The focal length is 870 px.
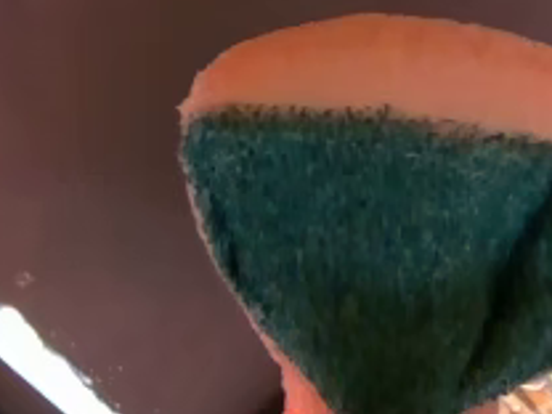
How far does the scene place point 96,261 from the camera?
286mm

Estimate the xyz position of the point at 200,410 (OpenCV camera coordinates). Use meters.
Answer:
(-0.024, 0.067, 0.293)

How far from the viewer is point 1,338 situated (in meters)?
0.298

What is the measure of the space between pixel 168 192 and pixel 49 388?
0.080 metres

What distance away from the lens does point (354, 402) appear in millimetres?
97

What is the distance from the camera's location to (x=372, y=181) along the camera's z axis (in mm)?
99

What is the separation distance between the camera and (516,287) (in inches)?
3.91

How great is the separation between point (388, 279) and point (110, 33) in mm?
191

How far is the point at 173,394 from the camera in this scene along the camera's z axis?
0.962ft

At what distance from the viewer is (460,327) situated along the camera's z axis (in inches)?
3.85

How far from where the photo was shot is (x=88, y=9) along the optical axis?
267mm

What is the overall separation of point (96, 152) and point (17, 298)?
0.057 metres

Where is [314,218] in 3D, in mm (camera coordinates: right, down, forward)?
(5, 1, 101)

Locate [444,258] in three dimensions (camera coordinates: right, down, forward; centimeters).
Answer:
(1.9, 0.6, 9.8)

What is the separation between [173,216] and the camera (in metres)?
0.279
